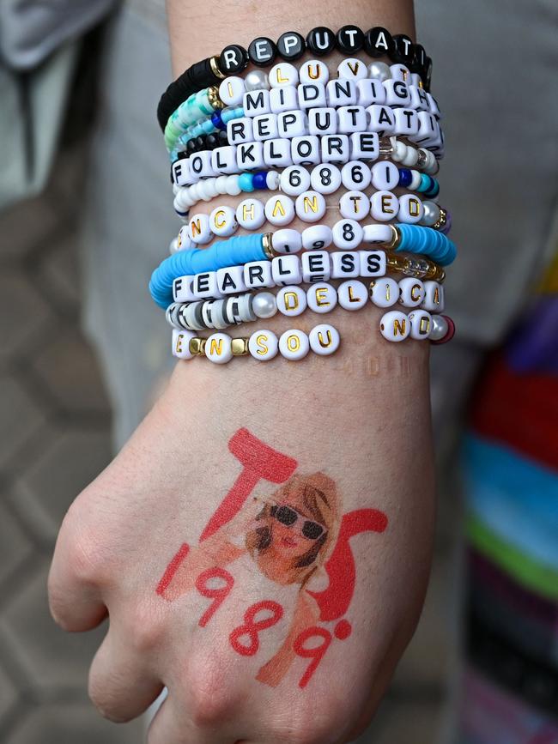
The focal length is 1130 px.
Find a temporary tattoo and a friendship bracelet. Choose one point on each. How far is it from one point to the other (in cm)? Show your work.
Temporary tattoo: pixel (277, 555), depth ~ 25.6 cm
Friendship bracelet: pixel (304, 300), depth ~ 25.6 cm
Difference across the image ~ 5.8 cm
Depth difference = 25.6 - 25.6 = 0.0 cm
Straight-line distance = sqrt(difference across the image**2 + depth difference**2) = sqrt(5.8**2 + 0.0**2) = 5.8 cm
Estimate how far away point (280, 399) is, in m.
0.257
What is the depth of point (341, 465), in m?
0.257
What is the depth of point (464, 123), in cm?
32.7
